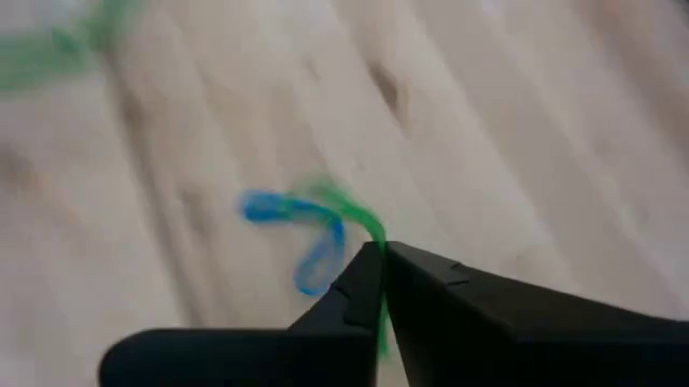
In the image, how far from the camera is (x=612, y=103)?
207 millimetres

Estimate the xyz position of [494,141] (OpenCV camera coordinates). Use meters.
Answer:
(0.082, -0.030, 0.192)

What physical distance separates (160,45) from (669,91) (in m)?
0.304

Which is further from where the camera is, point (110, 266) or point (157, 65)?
point (157, 65)

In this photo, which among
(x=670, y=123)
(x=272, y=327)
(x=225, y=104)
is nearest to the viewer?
(x=272, y=327)

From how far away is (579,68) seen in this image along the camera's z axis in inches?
8.39

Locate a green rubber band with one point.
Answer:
(364, 224)

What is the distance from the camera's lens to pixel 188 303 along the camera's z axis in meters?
0.154

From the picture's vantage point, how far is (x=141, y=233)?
16.1 cm

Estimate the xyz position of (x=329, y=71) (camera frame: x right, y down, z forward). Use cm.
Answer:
(-0.9, -7.0, 19.5)

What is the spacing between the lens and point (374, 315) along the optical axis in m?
0.060

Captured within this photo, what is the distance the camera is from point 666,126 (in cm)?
20.6

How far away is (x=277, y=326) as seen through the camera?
0.154 m

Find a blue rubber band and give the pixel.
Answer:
(264, 208)

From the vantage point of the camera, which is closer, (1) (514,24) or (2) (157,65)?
(2) (157,65)

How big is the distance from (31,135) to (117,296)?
0.306 feet

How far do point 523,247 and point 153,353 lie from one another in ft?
0.586

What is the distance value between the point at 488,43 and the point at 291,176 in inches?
5.77

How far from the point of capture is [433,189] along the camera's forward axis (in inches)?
7.10
